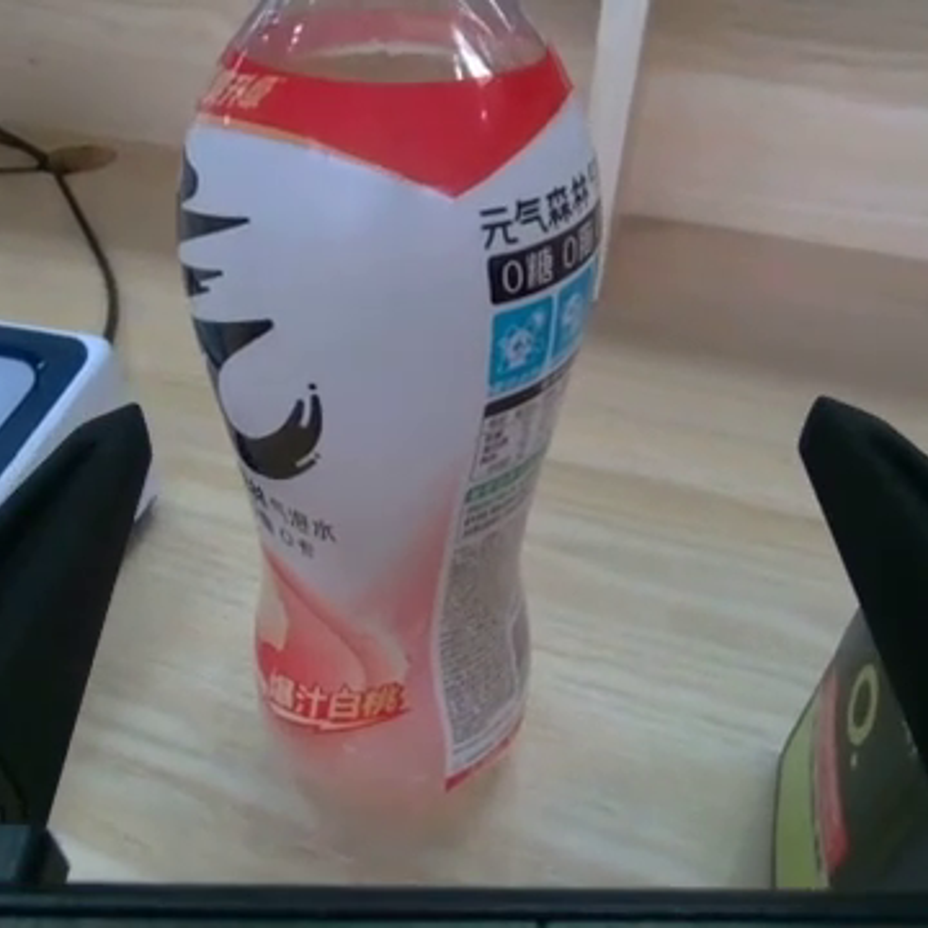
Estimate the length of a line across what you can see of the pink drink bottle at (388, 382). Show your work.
Real size ≈ 5.5 cm
Endpoints: (205, 353), (558, 410)
Size in the image = sqrt((558 - 205)^2 + (410 - 353)^2) = 358 px
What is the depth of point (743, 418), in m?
0.341
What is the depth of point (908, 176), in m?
0.409
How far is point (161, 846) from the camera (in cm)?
22.4
